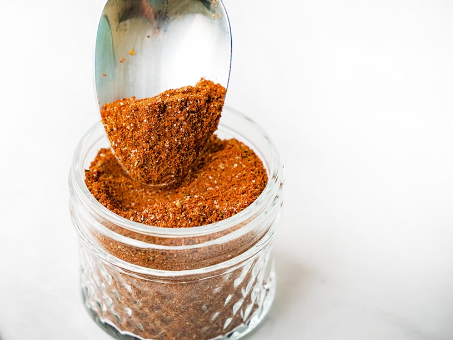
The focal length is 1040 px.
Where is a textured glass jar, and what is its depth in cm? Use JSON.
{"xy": [192, 257], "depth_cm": 33.0}
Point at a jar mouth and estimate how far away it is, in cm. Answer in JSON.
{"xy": [224, 133], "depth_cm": 37.5}
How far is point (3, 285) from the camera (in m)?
0.383
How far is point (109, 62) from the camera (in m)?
0.353
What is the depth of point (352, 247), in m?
0.400
